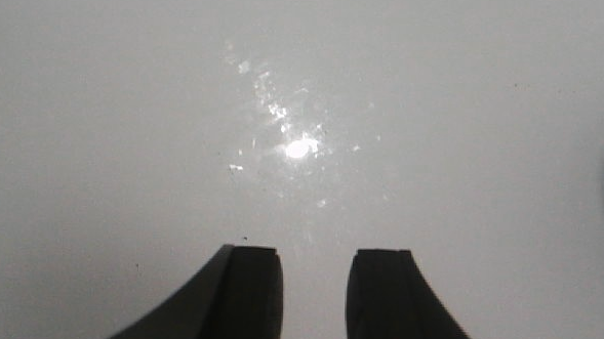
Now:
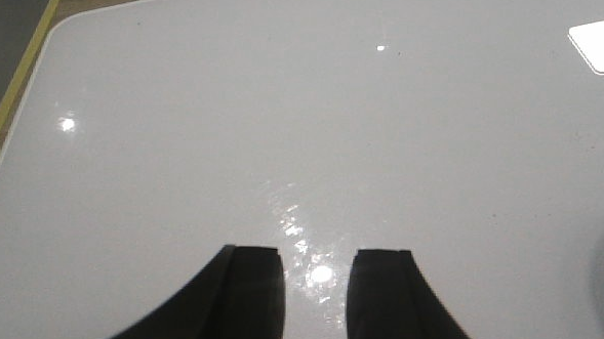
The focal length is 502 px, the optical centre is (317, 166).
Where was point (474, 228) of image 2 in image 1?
[492, 101]
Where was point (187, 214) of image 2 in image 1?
[180, 44]
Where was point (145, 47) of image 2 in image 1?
out of view
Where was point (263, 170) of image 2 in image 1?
[269, 8]
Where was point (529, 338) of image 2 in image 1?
[530, 215]
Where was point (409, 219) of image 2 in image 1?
[425, 83]
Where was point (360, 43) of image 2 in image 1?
out of view
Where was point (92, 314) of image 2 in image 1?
[71, 135]
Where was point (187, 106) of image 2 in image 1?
out of view
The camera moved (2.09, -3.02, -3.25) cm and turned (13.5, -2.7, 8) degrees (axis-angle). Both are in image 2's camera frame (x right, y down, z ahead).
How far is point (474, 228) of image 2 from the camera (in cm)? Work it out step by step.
Match in image 1: (492, 101)
Lens distortion: small
Without the rotation = (492, 101) rotated by (-13.5, 2.7, -8) degrees = (515, 194)
Disparity in x = 515 - 474 = 41 px
Pixels from centre = 515 - 317 = 198 px
Depth = (focal length * move right - pixels from centre * move ahead) / disparity = (502 * 2.09 - 198 * (-3.25)) / 41 = (1049.18 - (-643.5)) / 41 = 1692.68 / 41 = 41.3 cm
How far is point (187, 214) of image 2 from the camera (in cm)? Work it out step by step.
Match in image 1: (180, 44)
Lens distortion: small
Without the rotation = (180, 44) rotated by (-13.5, 2.7, -8) degrees = (201, 183)
Disparity in y = 183 - 214 = -31 px
Pixels from centre = 183 - 166 = 17 px
Depth = (focal length * move down - pixels from centre * move ahead) / disparity = (502 * (-3.02) - 17 * (-3.25)) / (-31) = (-1516.04 - (-55.25)) / (-31) = -1460.79 / (-31) = 47.1 cm
